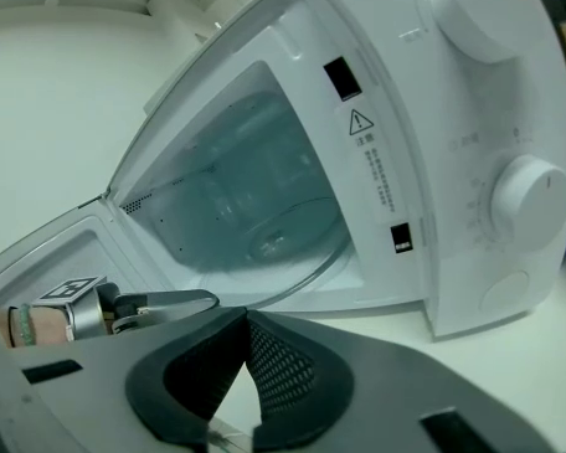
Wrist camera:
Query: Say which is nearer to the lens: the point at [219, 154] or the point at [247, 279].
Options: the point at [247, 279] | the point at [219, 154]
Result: the point at [247, 279]
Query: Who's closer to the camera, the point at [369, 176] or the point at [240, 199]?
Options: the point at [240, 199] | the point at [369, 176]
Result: the point at [369, 176]
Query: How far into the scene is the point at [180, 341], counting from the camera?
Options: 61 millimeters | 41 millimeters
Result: 61 millimeters
